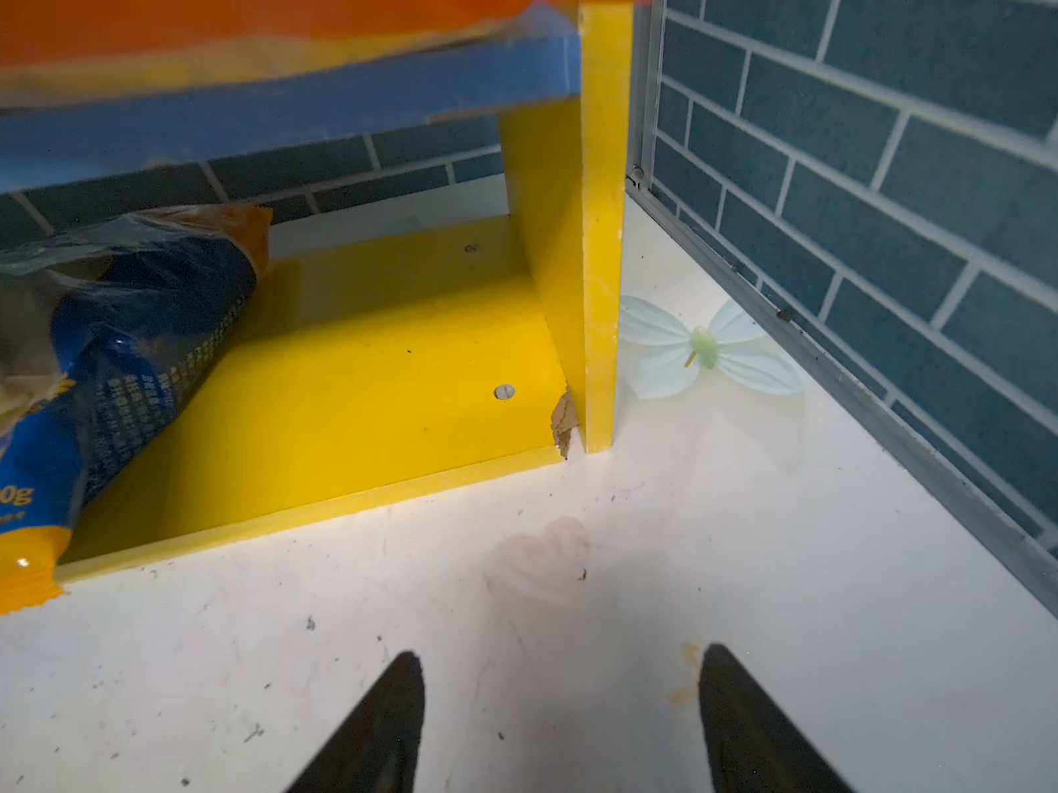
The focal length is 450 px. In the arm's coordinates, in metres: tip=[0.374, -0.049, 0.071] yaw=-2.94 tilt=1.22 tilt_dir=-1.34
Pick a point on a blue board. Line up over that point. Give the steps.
Blue board: pixel (253, 110)
Spot straight below the gripper: (564, 730)
Error right in the image: about -0.055 m
Error up in the image: about 0.080 m
Image right, in the arm's axes = (cos(yaw), sin(yaw)) = (cos(-2.94), sin(-2.94)) = (-0.980, -0.200)
Image up, in the arm's axes = (-sin(yaw), cos(yaw)) = (0.200, -0.980)
Move = error right * image right + error up * image up = -0.055 * (-0.980, -0.200) + 0.080 * (0.200, -0.980) = (0.070, -0.067) m
New position = tip + move = (0.374, -0.049) + (0.070, -0.067) = (0.444, -0.116) m
Length of the move = sqrt(0.070^2 + (-0.067)^2) = 0.097 m
Already lined up (within 0.02 m)? 0.097 >= 0.02, so no
